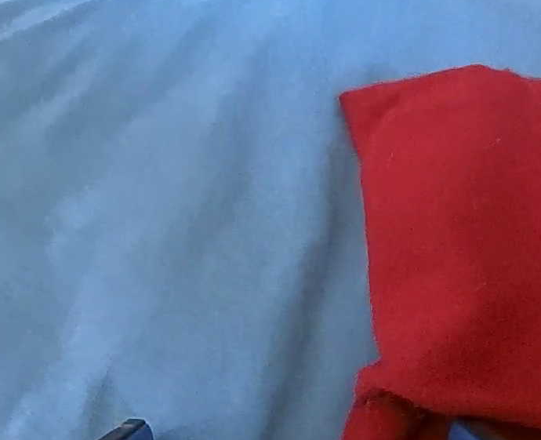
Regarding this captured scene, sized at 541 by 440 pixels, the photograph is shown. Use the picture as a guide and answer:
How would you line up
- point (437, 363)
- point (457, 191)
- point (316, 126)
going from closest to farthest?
point (437, 363) < point (457, 191) < point (316, 126)

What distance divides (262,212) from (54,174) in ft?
0.29

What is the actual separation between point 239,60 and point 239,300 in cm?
13.4

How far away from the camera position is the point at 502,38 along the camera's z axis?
0.943 feet

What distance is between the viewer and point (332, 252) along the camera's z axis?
0.20m

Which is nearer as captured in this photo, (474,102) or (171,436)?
(171,436)

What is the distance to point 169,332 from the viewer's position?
0.595ft

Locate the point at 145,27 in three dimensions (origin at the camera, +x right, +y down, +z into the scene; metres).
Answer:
(-0.067, -0.104, 0.295)

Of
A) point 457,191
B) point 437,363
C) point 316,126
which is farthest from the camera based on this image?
point 316,126

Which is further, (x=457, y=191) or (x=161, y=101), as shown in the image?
(x=161, y=101)

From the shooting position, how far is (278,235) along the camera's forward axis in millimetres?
208

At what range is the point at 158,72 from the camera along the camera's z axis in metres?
0.27

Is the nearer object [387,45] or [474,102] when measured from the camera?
[474,102]

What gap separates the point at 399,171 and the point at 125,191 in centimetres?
10.4

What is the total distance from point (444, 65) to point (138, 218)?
0.534 ft

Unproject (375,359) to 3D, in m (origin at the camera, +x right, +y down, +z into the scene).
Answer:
(0.032, 0.043, 0.174)

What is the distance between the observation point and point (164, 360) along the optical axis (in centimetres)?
17.5

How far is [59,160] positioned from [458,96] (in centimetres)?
16.8

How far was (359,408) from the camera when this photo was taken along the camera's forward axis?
157mm

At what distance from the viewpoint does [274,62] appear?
0.27 m

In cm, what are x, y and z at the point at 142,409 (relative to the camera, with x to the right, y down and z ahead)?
(-3.9, 5.5, 16.3)

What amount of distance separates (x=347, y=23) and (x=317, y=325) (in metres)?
0.18

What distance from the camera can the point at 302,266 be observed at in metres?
0.20
